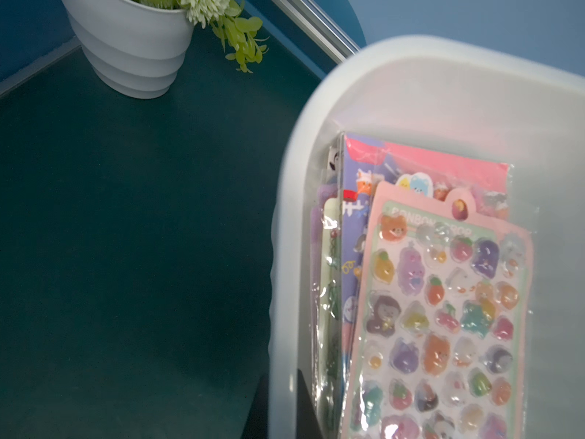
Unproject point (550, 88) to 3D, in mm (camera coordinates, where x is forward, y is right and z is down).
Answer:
(99, 94, -45)

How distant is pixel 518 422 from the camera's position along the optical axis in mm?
120

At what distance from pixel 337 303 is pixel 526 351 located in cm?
10.1

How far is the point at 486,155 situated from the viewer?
139 millimetres

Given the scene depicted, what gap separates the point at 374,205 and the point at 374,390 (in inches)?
2.79

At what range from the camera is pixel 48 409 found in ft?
0.563

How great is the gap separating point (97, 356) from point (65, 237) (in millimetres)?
104

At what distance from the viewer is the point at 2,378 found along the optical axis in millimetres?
165

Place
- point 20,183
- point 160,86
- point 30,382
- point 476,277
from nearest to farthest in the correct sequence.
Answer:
point 476,277
point 30,382
point 20,183
point 160,86

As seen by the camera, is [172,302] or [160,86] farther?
[160,86]

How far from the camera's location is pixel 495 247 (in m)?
0.125

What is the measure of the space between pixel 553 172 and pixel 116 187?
1.104 ft

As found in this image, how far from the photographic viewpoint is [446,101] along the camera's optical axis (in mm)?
105

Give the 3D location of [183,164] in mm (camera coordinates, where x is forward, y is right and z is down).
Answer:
(294, -133, -62)

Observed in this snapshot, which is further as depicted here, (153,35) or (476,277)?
(153,35)

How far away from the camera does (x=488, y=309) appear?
0.393 ft

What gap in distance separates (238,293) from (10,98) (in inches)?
11.30

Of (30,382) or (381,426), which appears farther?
(30,382)

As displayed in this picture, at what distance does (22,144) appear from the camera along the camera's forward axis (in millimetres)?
219

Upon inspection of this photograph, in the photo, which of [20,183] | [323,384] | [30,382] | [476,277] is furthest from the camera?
[20,183]

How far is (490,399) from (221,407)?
22.0 centimetres

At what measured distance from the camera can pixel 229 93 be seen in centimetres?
36.9

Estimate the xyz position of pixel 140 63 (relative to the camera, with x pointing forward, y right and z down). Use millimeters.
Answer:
(246, -154, -147)
